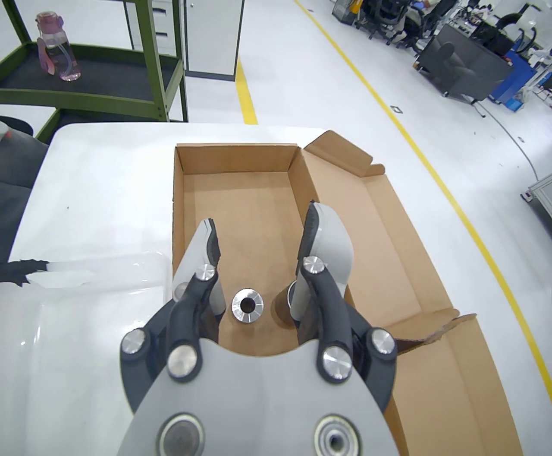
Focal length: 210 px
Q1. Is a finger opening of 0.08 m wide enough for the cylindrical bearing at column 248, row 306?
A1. yes

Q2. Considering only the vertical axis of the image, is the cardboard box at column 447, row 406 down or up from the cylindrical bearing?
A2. down

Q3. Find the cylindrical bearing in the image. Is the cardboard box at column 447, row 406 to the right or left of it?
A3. right

